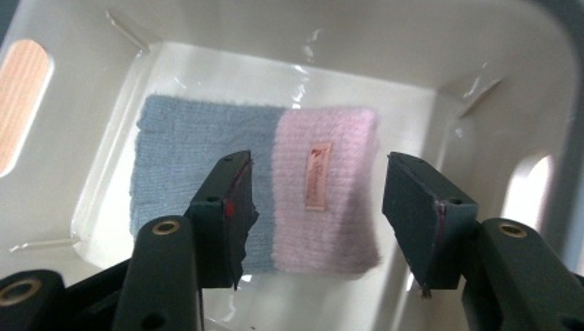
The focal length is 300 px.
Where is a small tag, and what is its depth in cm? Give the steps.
Location: (317, 168)
Opposite edges: (314, 210), (320, 144)
Size in the image = √((320 - 314)² + (210 - 144)²) = 66 px
True size ≈ 3.0 cm
Distance = focal length × true size / size in the image = 300 × 3.0 / 66 = 13.6 cm
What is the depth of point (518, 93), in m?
0.12
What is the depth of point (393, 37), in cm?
14.6
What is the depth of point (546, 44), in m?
0.10
